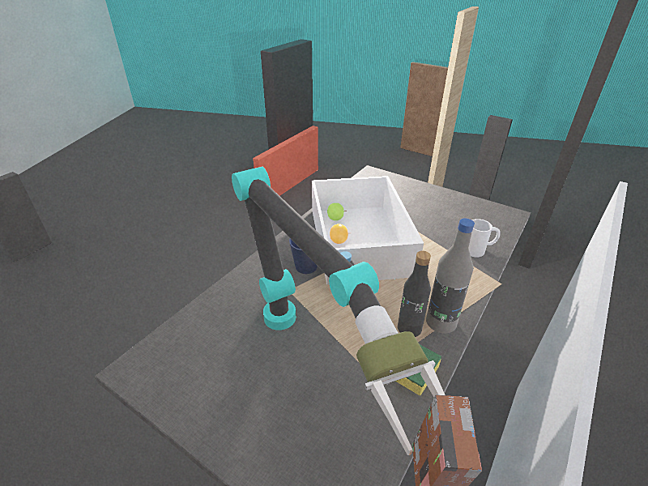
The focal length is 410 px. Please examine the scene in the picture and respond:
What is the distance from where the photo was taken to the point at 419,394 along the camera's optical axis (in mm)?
861

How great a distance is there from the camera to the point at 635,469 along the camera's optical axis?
63.57 inches

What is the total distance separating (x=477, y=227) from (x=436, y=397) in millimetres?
853

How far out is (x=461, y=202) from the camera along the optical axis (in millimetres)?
1487

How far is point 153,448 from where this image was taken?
1.67 metres

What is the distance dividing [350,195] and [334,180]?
8.3cm

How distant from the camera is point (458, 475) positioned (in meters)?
0.45

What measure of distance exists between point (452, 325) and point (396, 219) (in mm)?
424

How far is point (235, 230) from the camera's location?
9.518ft

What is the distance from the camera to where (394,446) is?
0.78 meters

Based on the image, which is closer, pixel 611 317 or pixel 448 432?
pixel 448 432

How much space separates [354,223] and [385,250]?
0.30 meters

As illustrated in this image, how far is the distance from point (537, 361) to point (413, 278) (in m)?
0.92

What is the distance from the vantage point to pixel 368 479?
2.397 ft

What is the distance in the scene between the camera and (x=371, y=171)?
5.502 feet

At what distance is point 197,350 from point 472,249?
2.689ft

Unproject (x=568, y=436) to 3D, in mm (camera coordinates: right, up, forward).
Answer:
(381, -301, 638)

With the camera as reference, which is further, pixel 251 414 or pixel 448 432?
pixel 251 414

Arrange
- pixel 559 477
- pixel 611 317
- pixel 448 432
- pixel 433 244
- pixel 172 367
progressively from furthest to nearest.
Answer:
pixel 611 317 → pixel 433 244 → pixel 172 367 → pixel 559 477 → pixel 448 432

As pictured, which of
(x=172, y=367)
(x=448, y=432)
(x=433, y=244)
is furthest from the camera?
(x=433, y=244)

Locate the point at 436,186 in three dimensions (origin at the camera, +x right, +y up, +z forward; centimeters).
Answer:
(43.2, 21.7, 157.7)

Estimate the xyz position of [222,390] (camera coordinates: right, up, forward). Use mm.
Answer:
(-216, -315, 872)
